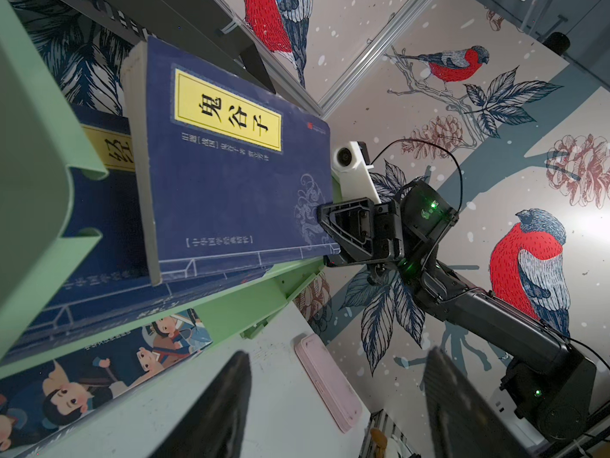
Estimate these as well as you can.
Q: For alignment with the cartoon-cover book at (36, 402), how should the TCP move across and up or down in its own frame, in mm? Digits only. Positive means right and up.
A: [-205, -123]
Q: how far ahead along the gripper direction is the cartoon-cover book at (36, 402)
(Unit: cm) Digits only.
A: 6.1
